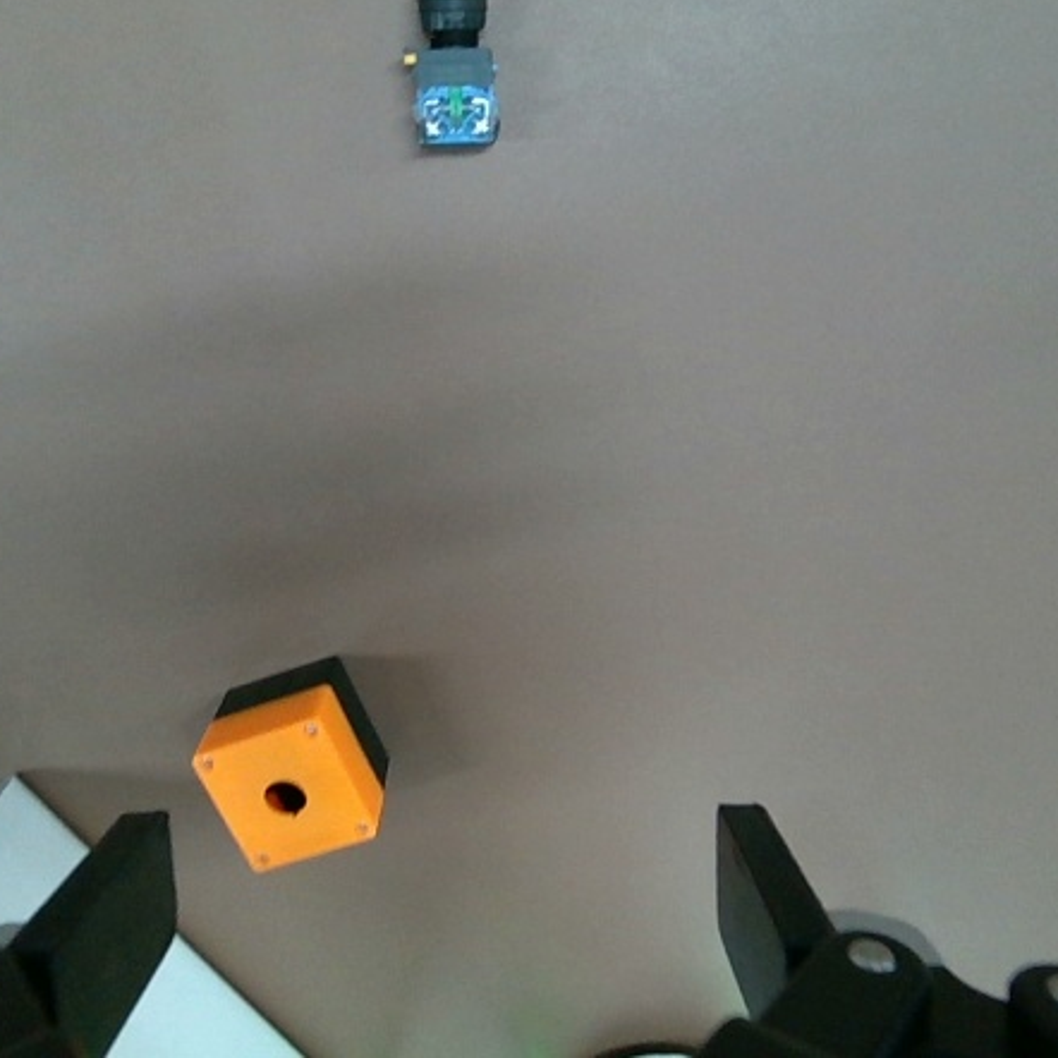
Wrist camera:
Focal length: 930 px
(1) the orange box broader than 17 centimeters
Solution: no
(2) What depth would a depth sensor at the camera report for the orange box?
Solution: 46.2 centimeters
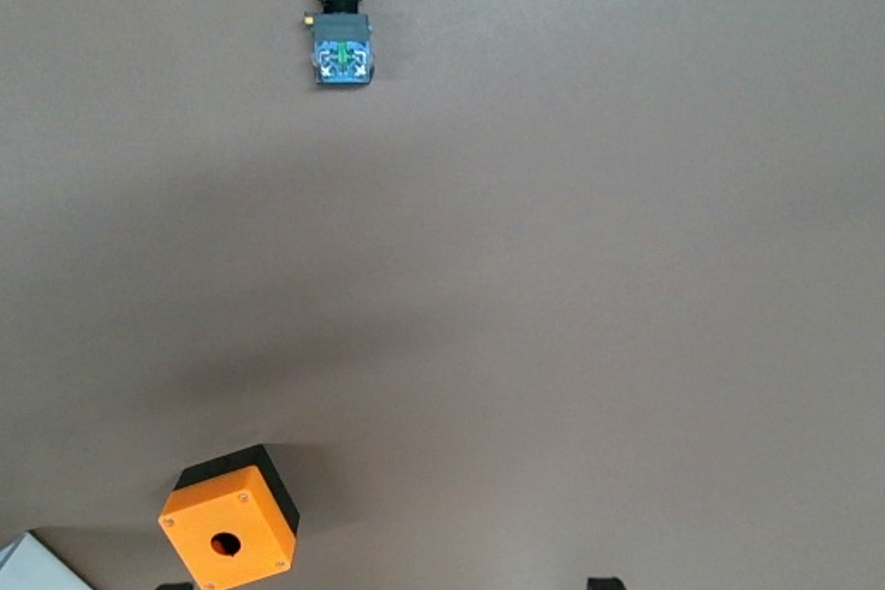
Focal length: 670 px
(3) What depth would a depth sensor at the camera report for the orange box?
Solution: 47.3 centimeters
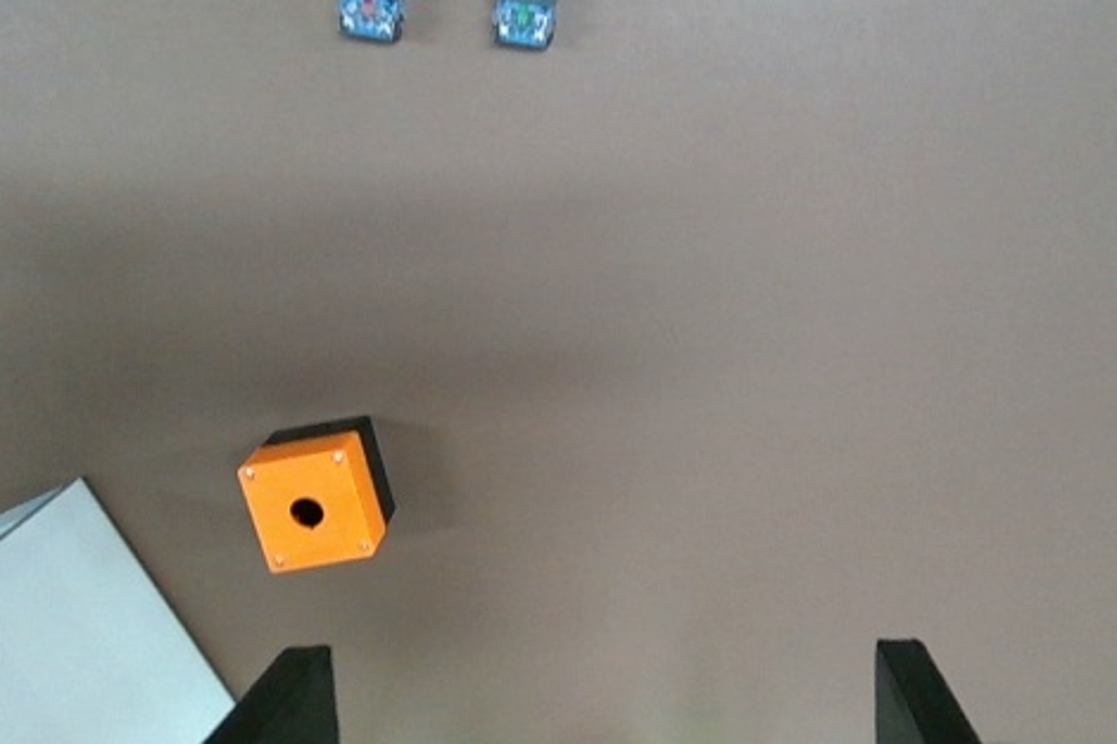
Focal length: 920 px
(4) What depth would a depth sensor at the camera report for the orange box?
Solution: 58.8 centimeters
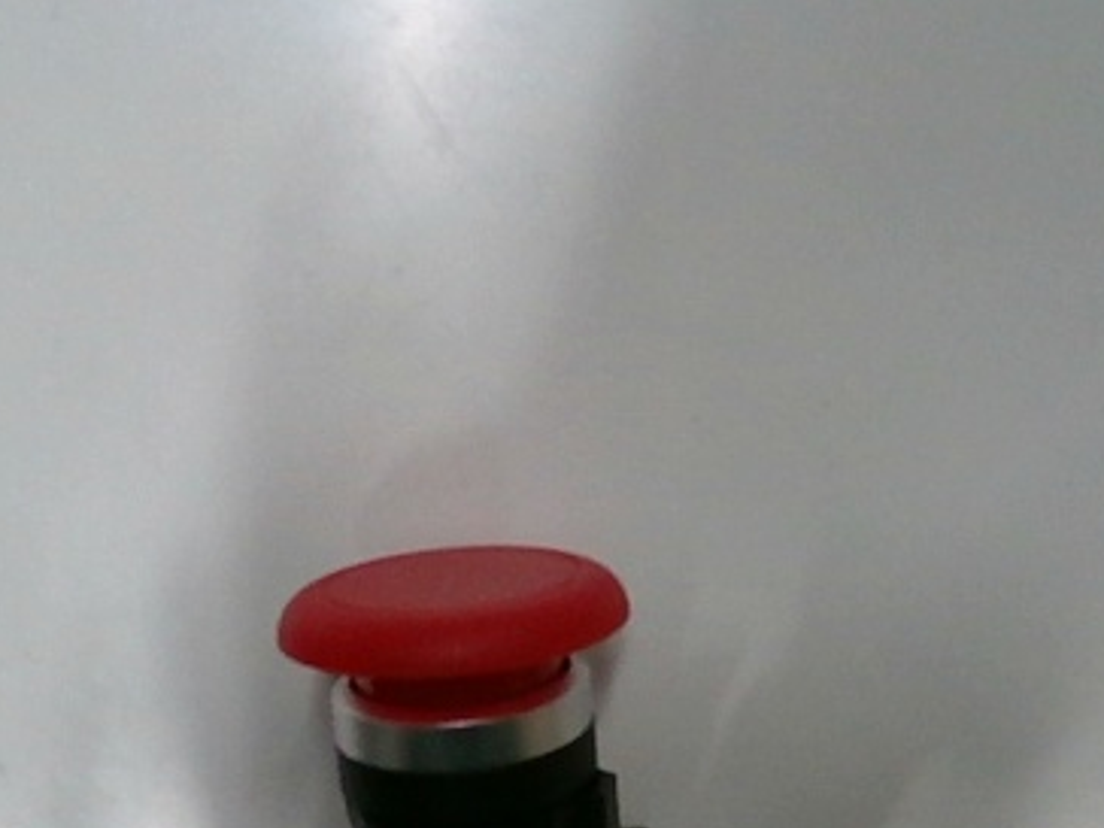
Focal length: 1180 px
(5) What depth would a depth sensor at the camera report for the red button at column 459, row 629?
Solution: 13.8 centimeters
